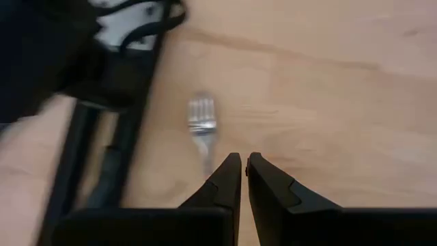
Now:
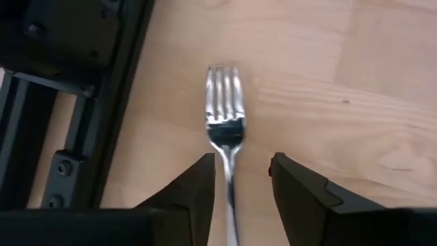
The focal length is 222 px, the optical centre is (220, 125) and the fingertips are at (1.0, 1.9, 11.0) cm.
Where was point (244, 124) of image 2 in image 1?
[215, 127]
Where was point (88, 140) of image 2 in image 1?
[124, 139]
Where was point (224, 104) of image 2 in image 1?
[204, 117]
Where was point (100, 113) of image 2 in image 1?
[131, 124]
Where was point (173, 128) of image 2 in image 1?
[170, 130]
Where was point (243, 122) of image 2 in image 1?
[215, 126]
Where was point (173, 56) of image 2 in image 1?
[170, 88]
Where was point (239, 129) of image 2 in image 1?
[213, 130]
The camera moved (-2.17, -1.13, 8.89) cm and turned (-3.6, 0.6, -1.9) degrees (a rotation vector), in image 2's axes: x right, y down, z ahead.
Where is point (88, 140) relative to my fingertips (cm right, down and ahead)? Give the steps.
Match in image 1: (124, 139)
Lens distortion: small
Without the rotation = (124, 139) rotated by (3.6, -0.6, 1.9) degrees = (121, 122)
Disparity in x = 121 − 88 = 33 px
Pixels from centre = 121 − 220 = -99 px
Depth = (focal length × move right − pixels from centre × move ahead) / disparity = (222 × (-2.17) − (-99) × 8.89) / 33 = (-481.74 − (-880.11)) / 33 = 398.37 / 33 = 12.1 cm
Right of the camera = (x − centre x) × depth / focal length = (88 − 220) × 12.1 / 222 = -7.2 cm
Down from the camera = (y − centre y) × depth / focal length = (140 − 125) × 12.1 / 222 = 0.8 cm
Offset = (right, down, depth) − fingertips = (-7.2, 0.8, 12.1) − (1.0, 1.9, 11.0) = (-8.2, -1.1, 1.1) cm
Would the fingertips close on that exact spot? no
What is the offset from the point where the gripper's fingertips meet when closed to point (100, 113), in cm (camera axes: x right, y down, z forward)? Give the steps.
Match in image 1: (131, 124)
Lens distortion: small
Without the rotation = (131, 124) rotated by (3.6, -0.6, 1.9) degrees = (128, 107)
Disparity in x = 128 − 100 = 28 px
Pixels from centre = 128 − 220 = -92 px
Depth = (focal length × move right − pixels from centre × move ahead) / disparity = (222 × (-2.17) − (-92) × 8.89) / 28 = (-481.74 − (-817.88)) / 28 = 336.14 / 28 = 12.0 cm
Right of the camera = (x − centre x) × depth / focal length = (100 − 220) × 12.0 / 222 = -6.5 cm
Down from the camera = (y − centre y) × depth / focal length = (113 − 125) × 12.0 / 222 = -0.6 cm
Offset = (right, down, depth) − fingertips = (-6.5, -0.6, 12.0) − (1.0, 1.9, 11.0) = (-7.5, -2.5, 1.0) cm
Would the fingertips close on that exact spot? no
